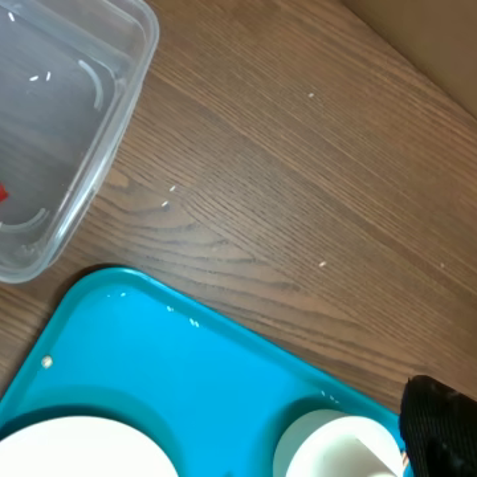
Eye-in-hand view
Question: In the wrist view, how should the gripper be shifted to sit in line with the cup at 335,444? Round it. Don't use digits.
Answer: right by twelve centimetres, down by twenty-four centimetres

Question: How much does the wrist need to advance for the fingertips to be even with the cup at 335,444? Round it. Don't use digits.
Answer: eighteen centimetres

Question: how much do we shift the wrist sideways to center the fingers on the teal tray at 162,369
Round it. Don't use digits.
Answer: left by three centimetres

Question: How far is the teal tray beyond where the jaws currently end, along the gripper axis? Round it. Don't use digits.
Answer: twenty-one centimetres

